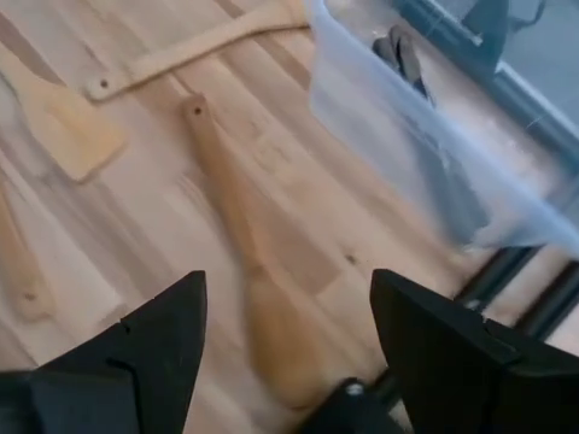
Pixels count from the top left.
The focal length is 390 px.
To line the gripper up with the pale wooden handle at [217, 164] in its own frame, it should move 5 centimetres left and 3 centimetres down.
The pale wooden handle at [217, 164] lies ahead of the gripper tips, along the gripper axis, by 27 centimetres.
